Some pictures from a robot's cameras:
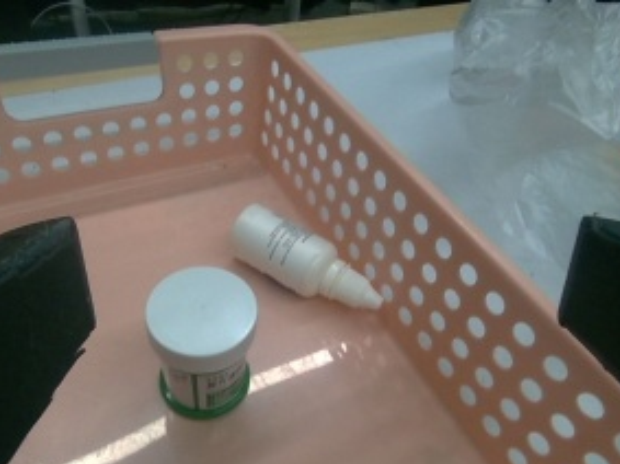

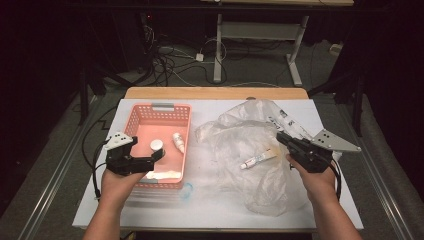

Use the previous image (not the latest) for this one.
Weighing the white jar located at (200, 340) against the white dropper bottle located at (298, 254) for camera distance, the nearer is the white jar.
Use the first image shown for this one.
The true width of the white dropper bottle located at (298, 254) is 2.8 centimeters.
